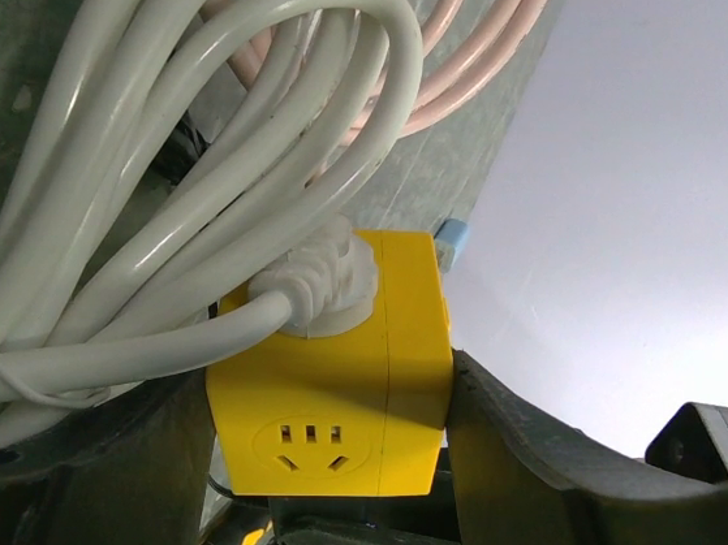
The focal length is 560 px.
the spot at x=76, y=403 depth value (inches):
3.7
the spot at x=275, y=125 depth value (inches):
4.2
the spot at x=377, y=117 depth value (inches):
4.6
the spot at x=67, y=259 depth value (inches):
3.5
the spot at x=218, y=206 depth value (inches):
4.1
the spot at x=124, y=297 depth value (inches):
3.8
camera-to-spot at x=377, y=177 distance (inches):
13.0
